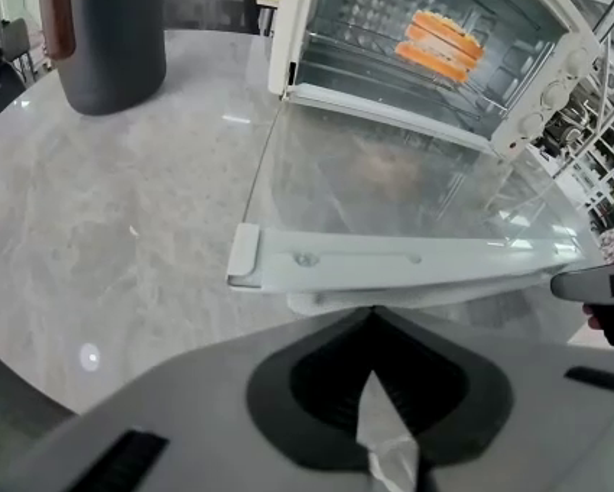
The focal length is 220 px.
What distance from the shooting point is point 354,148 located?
217 mm

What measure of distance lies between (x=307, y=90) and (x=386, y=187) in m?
0.144

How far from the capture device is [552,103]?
13.5cm

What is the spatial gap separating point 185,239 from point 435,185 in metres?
0.241

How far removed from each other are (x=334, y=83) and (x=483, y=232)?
268 millimetres

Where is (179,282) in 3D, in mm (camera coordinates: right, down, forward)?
(-79, 25, 136)

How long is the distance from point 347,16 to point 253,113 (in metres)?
0.290

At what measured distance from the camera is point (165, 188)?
164 millimetres

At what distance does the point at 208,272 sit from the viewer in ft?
0.464

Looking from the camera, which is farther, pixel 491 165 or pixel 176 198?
pixel 491 165

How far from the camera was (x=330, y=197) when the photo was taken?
17.9cm

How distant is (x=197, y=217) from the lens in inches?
6.19

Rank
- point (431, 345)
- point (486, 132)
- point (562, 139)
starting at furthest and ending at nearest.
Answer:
1. point (562, 139)
2. point (486, 132)
3. point (431, 345)

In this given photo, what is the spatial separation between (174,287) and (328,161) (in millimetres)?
163

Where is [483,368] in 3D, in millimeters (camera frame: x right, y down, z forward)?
(48, 39, 48)

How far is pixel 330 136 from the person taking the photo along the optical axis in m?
0.221

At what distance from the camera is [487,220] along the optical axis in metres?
0.190

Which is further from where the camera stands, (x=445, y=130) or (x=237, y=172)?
(x=445, y=130)

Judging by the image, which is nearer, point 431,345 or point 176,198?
point 431,345

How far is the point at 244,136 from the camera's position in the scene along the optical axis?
7.98 inches

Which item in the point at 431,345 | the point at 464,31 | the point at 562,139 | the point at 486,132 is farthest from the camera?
the point at 562,139

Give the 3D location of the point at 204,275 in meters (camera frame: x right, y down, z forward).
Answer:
(-0.065, 0.020, 0.140)

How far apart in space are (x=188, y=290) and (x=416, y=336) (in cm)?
12.8
